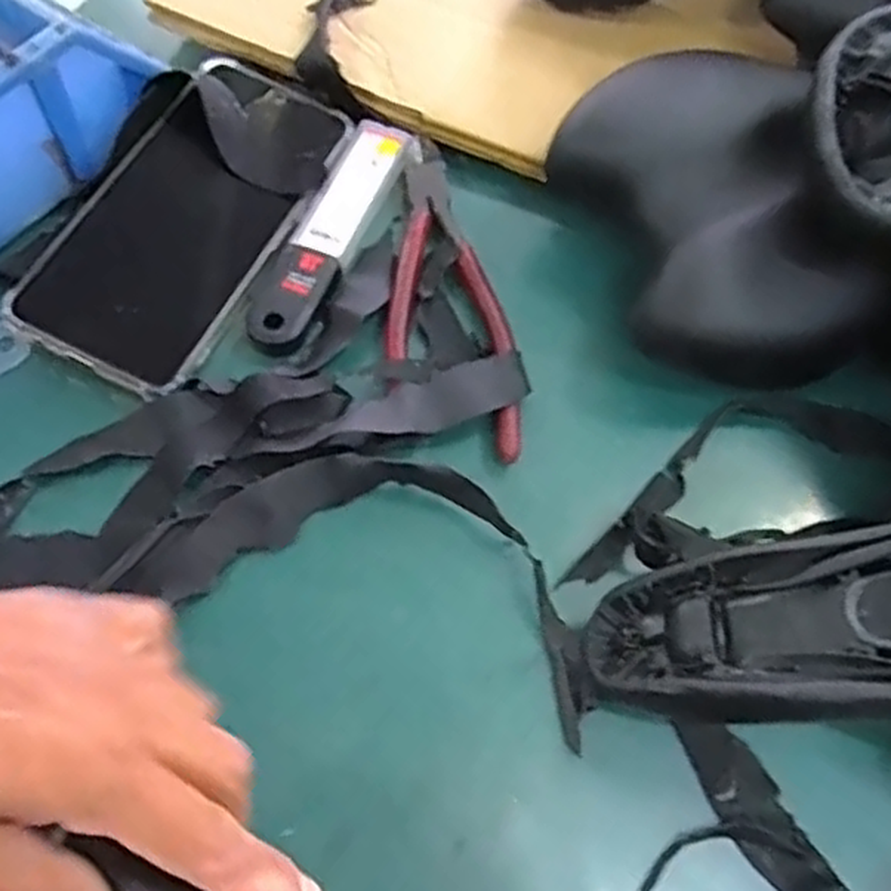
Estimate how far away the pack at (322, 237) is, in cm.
38.2
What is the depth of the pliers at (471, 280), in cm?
37.4
